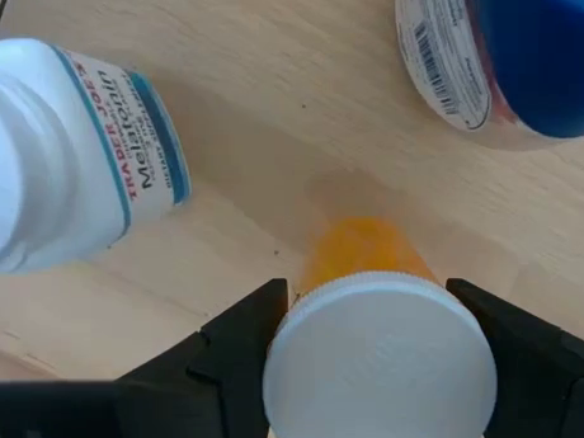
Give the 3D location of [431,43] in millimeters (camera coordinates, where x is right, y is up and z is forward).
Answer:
(37, 46, 105)

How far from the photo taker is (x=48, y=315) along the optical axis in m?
0.340

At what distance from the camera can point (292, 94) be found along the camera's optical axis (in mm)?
150

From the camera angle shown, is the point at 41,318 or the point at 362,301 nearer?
the point at 362,301

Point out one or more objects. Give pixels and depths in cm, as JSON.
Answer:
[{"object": "blue bottle", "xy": [577, 56], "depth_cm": 6.6}, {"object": "orange bottle", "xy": [366, 342], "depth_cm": 7.2}, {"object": "white bottle", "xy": [43, 158], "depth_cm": 8.0}]

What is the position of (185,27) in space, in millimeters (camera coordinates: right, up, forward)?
(-37, 68, 150)

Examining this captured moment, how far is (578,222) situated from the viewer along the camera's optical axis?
0.151 m

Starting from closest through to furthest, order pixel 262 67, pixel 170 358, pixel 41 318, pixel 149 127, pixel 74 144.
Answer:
pixel 170 358, pixel 74 144, pixel 149 127, pixel 262 67, pixel 41 318

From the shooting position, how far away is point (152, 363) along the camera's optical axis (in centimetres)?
6.5

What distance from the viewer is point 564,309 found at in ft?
0.517

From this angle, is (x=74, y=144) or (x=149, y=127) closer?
(x=74, y=144)

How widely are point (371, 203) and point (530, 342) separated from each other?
0.310ft

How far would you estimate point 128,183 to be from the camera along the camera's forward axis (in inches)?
4.23

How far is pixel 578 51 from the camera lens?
0.065 meters

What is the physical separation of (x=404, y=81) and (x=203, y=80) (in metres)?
0.073

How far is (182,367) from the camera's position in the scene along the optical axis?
0.062 meters

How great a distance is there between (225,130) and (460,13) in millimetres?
92

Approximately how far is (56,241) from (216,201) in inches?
2.86
